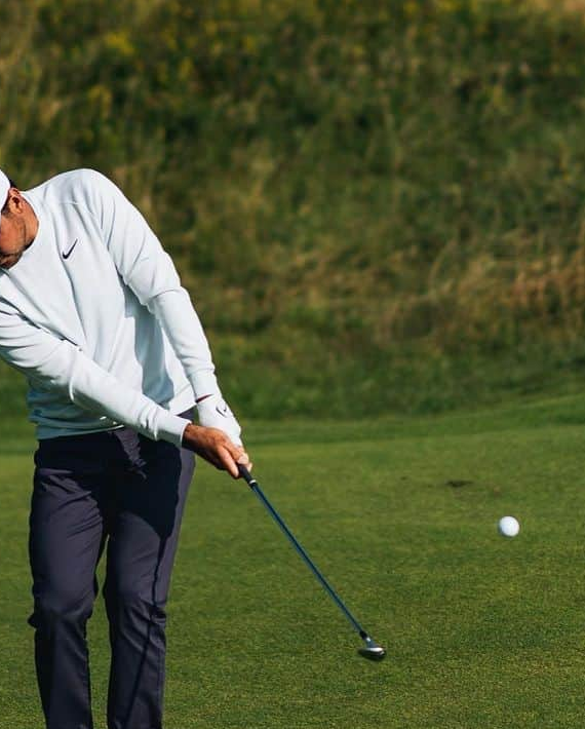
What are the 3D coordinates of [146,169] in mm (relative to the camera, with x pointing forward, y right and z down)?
(33295, -1230, -1636)

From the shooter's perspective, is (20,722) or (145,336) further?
(20,722)

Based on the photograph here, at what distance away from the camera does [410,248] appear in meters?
31.0

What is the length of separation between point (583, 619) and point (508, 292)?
46.3ft

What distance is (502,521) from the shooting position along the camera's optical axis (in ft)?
53.1

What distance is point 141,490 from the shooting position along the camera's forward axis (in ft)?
35.3

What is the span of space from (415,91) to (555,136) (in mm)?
2318

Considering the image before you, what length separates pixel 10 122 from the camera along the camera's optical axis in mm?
34369

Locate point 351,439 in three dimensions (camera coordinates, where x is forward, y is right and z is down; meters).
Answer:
(22.48, 0.33, 0.43)

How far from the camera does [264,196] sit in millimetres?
32656

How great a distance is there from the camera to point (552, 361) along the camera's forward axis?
25.6 m

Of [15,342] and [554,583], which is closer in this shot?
[15,342]

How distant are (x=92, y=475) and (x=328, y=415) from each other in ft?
49.2

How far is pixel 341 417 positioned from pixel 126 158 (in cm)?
864

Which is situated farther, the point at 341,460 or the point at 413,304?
the point at 413,304

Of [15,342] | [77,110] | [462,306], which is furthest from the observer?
[77,110]

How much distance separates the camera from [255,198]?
32342 mm

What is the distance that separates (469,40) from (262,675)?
22.6 m

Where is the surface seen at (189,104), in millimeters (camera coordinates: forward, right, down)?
(34488, -898, -2266)

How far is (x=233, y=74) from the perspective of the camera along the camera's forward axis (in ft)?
115

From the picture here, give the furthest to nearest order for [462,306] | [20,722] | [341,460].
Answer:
[462,306], [341,460], [20,722]

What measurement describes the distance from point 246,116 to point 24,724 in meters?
21.5

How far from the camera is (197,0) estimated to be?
3652 cm
